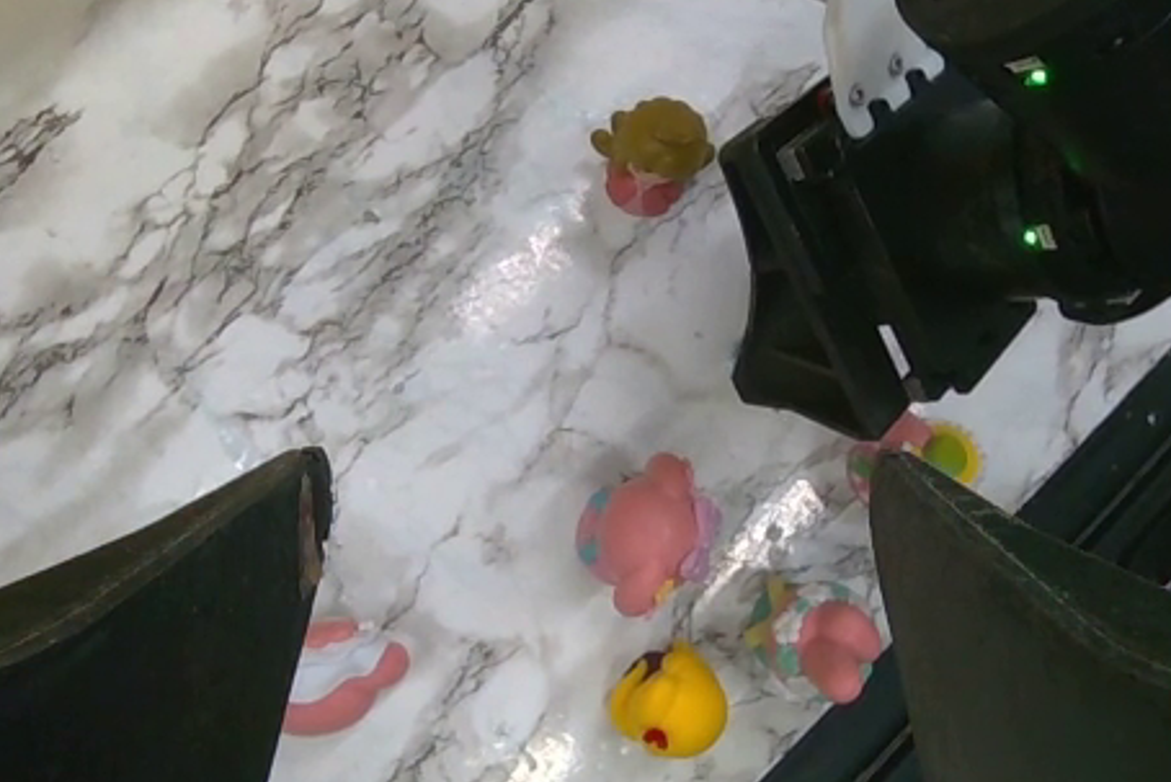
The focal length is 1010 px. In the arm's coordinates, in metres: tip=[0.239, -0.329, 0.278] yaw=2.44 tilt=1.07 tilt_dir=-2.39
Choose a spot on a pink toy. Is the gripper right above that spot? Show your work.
Pink toy: at (646, 532)
Going straight down, the gripper lands at: (487, 518)
Offset right in the image ≈ 0.052 m
Offset up in the image ≈ -0.006 m
Image right, in the arm's axes = (cos(yaw), sin(yaw)) = (cos(2.44), sin(2.44)) = (-0.764, 0.645)
Image up, in the arm's axes = (-sin(yaw), cos(yaw)) = (-0.645, -0.764)
Move = offset right · image right + offset up · image up = 0.052 · (-0.764, 0.645) + (-0.006) · (-0.645, -0.764) = (-0.036, 0.038) m
New position = tip + move = (0.239, -0.329) + (-0.036, 0.038) = (0.203, -0.291) m
Length of the move = √((-0.036)² + 0.038²) = 0.052 m
Lined up (within 0.02 m)? 0.052 ≥ 0.02, so no
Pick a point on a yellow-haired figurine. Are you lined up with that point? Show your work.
Yellow-haired figurine: at (669, 705)
Going straight down, the gripper lands at: (487, 518)
Offset right in the image ≈ 0.060 m
Offset up in the image ≈ -0.065 m
Image right, in the arm's axes = (cos(yaw), sin(yaw)) = (cos(2.44), sin(2.44)) = (-0.764, 0.645)
Image up, in the arm's axes = (-sin(yaw), cos(yaw)) = (-0.645, -0.764)
Move = offset right · image right + offset up · image up = 0.060 · (-0.764, 0.645) + (-0.065) · (-0.645, -0.764) = (-0.004, 0.088) m
New position = tip + move = (0.239, -0.329) + (-0.004, 0.088) = (0.235, -0.241) m
Length of the move = √((-0.004)² + 0.088²) = 0.088 m
Lined up (within 0.02 m)? 0.088 ≥ 0.02, so no
